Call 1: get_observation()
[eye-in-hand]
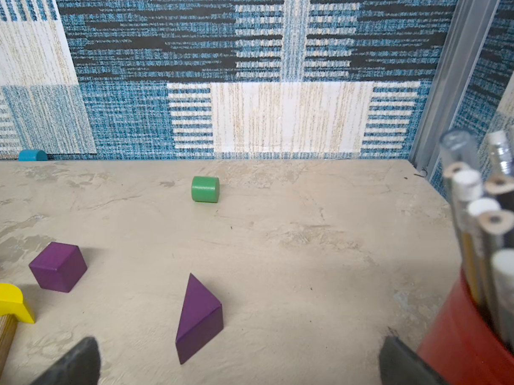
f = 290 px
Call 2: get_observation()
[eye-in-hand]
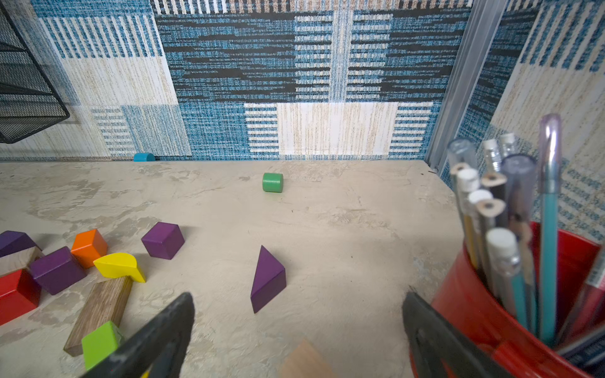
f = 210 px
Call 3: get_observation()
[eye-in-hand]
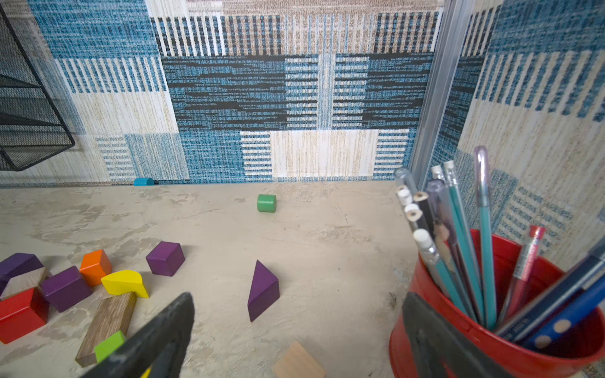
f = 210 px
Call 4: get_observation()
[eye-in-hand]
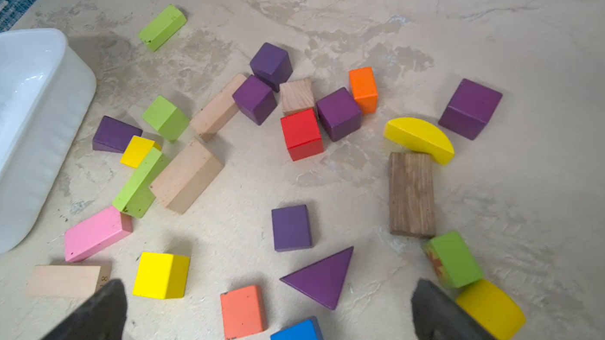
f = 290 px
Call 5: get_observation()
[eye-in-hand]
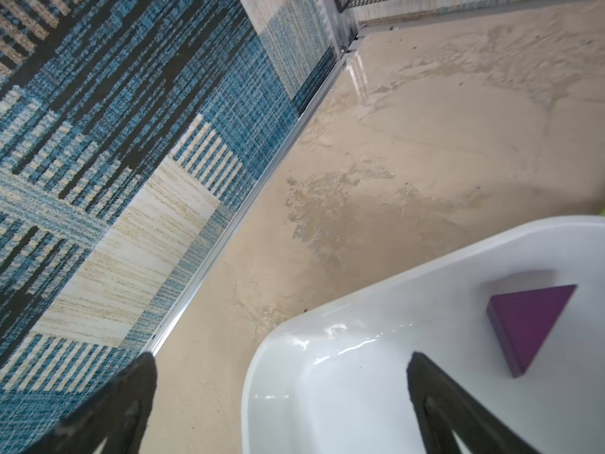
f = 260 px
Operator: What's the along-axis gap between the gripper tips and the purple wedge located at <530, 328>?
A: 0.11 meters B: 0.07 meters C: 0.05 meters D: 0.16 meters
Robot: C
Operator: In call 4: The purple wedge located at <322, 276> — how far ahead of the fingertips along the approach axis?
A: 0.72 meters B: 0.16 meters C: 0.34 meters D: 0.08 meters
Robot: D
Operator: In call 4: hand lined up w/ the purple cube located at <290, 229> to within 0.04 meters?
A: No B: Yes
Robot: A
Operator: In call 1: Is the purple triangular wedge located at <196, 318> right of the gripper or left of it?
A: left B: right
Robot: A
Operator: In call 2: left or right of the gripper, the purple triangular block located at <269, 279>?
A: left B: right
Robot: A
